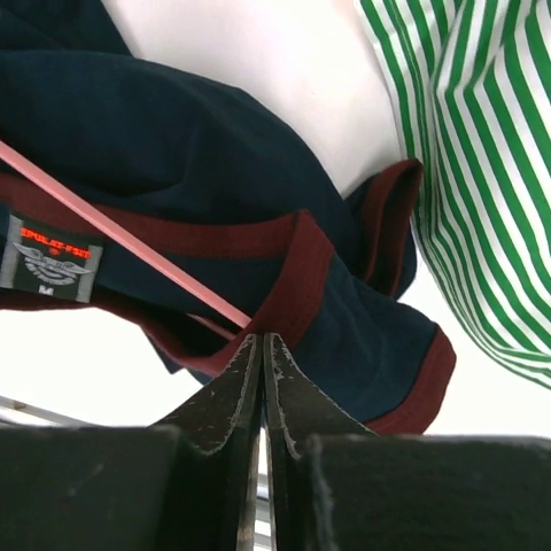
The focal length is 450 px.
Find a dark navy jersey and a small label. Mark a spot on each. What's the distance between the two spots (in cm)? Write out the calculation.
Dark navy jersey: at (167, 148), depth ≈ 20.4 cm
Small label: at (49, 261), depth ≈ 20.1 cm
Gap in the image plane ≈ 7.3 cm
Depth gap = 20.4 - 20.1 = 0.3 cm
Distance = √(gap in the image plane² + depth gap²) = √(7.3² + 0.3²) = 7.3 cm
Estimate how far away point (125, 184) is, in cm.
21.0
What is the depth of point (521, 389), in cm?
27.8
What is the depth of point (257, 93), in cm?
26.3
